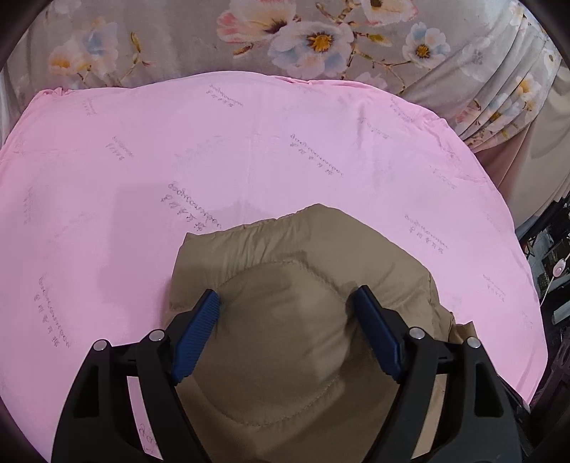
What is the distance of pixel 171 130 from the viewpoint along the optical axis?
1.058 ft

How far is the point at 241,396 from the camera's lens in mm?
89

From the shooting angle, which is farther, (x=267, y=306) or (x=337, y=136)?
(x=337, y=136)

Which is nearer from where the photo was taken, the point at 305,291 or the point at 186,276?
the point at 305,291

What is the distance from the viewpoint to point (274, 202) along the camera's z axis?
0.905ft

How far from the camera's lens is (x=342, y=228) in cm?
13.6

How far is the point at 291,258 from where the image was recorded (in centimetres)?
12.5

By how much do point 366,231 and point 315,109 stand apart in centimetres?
39.7

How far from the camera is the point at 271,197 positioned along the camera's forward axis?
0.280 meters

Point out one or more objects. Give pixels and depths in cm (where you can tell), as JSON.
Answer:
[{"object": "pink sheet", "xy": [249, 150], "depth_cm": 32.3}, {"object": "grey floral cloth", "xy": [285, 39]}, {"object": "tan quilted jacket", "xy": [303, 321], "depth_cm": 10.0}]

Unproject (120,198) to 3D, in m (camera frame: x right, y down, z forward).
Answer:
(-0.222, -0.044, 0.235)

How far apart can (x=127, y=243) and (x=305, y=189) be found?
23.9 centimetres

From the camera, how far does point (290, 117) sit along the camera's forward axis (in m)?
0.388

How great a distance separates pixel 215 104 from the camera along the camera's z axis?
373mm

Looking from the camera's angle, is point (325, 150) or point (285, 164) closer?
point (285, 164)

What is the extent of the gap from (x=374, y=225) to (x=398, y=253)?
0.534 ft

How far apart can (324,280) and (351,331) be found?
32mm

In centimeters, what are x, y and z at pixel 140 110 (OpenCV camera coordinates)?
(-30.7, -25.7, 34.1)
